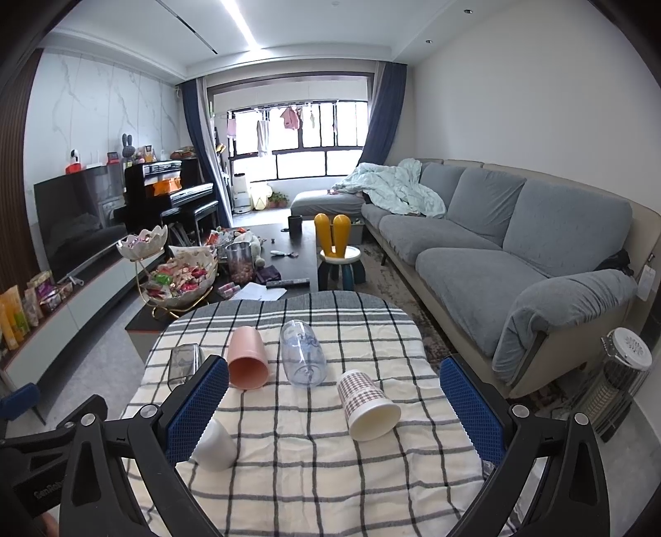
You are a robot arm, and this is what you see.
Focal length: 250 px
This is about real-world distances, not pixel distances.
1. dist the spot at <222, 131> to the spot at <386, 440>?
My estimate is 4.71 m.
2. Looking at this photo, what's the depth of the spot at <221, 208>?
Roughly 3.11 m.
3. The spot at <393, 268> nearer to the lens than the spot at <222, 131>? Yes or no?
Yes.
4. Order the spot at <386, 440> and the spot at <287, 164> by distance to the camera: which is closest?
The closer one is the spot at <386, 440>.
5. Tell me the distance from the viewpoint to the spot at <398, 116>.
Somewhere near 2.84 m.
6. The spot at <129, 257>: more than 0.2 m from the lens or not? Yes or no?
Yes.
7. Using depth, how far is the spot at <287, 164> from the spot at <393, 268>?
Somewhere around 3.46 m.
